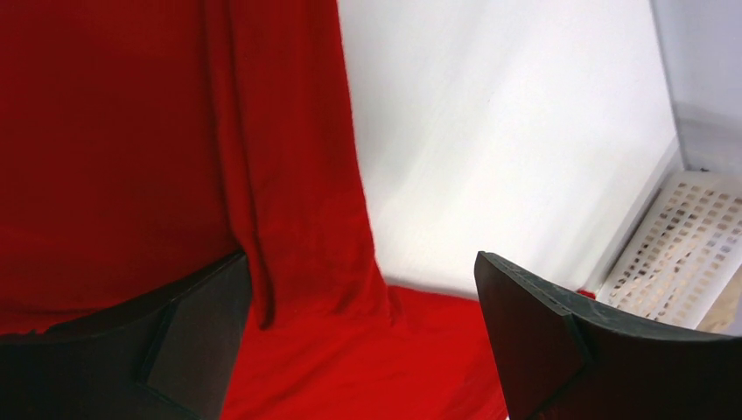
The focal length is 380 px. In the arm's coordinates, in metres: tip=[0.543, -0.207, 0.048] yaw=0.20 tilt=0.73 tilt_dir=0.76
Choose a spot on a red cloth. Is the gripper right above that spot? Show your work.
Red cloth: at (176, 129)
Where the gripper would land: (344, 242)
Gap right in the picture ~ -0.051 m
Gap up in the picture ~ 0.055 m
Picture right, in the arm's axes = (cos(yaw), sin(yaw)) = (cos(0.20), sin(0.20)) = (0.980, 0.199)
Picture up, in the arm's axes = (-sin(yaw), cos(yaw)) = (-0.199, 0.980)
Move = gap right * picture right + gap up * picture up = -0.051 * (0.980, 0.199) + 0.055 * (-0.199, 0.980) = (-0.061, 0.044) m
Goal = tip + move = (0.543, -0.207) + (-0.061, 0.044) = (0.482, -0.163) m
Length of the move = sqrt((-0.061)**2 + 0.044**2) = 0.075 m
Lined up (within 0.02 m)? 0.075 >= 0.02, so no
